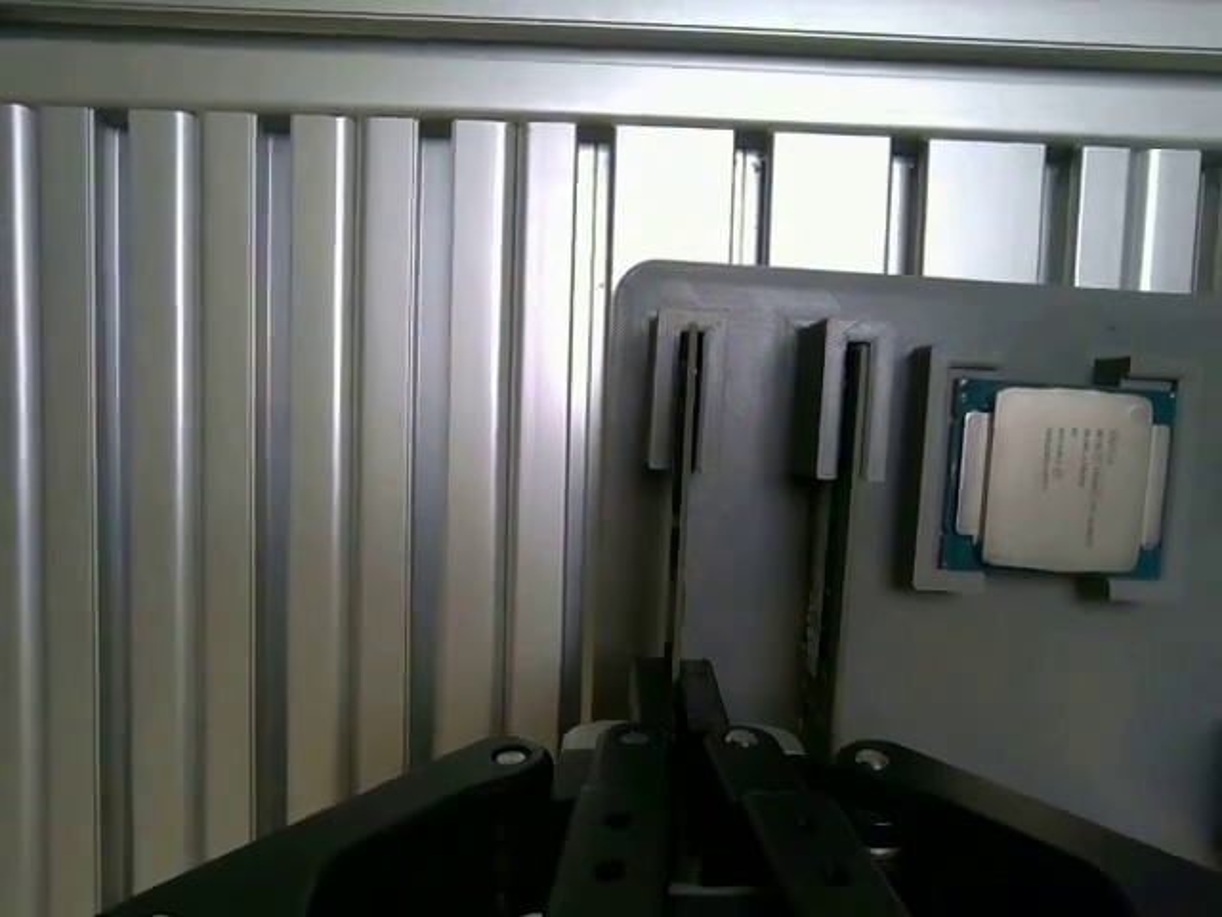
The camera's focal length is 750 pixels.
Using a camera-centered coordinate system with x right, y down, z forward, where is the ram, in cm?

(1.6, 1.6, 17.5)

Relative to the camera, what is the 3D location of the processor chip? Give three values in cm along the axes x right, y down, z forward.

(10.4, 0.3, 17.2)

